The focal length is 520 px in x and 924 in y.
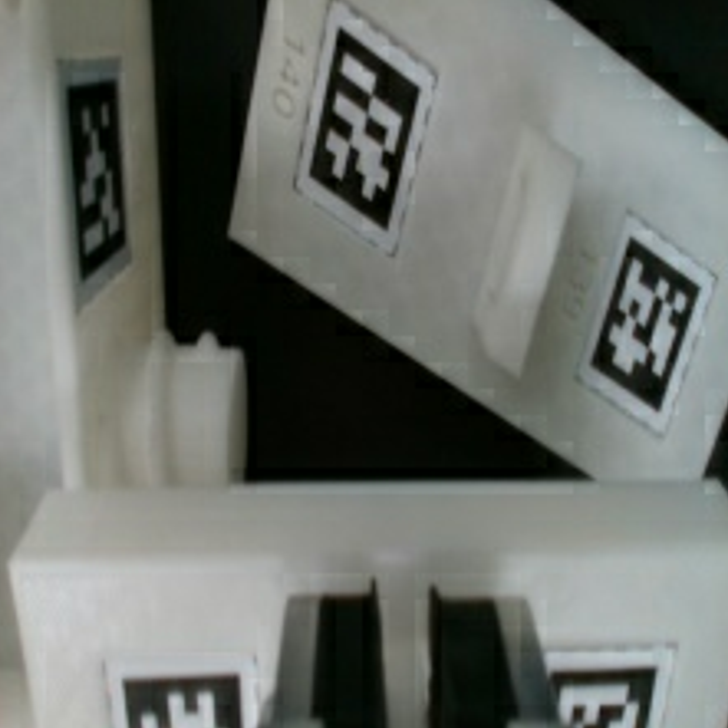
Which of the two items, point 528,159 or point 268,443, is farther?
point 268,443

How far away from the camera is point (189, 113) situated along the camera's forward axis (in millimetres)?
125

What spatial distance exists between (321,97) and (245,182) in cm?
2.0

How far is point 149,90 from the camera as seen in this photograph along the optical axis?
125 mm

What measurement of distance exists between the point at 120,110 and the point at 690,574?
119 millimetres

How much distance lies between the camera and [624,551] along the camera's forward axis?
0.247 feet

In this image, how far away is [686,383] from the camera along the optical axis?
0.128 m

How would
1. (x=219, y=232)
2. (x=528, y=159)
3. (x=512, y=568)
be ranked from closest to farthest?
(x=512, y=568)
(x=528, y=159)
(x=219, y=232)

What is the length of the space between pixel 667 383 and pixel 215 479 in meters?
0.108

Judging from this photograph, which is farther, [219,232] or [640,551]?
[219,232]

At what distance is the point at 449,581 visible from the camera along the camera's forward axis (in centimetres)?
7.4

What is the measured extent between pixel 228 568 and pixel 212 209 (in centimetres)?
7.0

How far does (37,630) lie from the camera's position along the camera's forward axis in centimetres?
7.4

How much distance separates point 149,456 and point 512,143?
0.284 ft

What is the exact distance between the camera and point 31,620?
2.88 inches

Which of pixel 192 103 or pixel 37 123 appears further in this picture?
pixel 192 103

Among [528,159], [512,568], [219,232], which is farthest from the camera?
[219,232]

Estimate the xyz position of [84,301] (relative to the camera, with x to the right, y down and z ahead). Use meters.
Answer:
(-0.055, -0.007, 0.102)

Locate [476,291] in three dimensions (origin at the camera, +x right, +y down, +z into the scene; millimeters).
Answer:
(26, -10, 122)

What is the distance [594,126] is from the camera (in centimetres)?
11.7

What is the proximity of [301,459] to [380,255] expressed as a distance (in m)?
0.042

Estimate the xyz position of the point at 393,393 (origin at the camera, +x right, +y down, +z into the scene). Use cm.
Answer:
(0.8, 0.4, 14.0)

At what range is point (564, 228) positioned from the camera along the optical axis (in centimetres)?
12.0
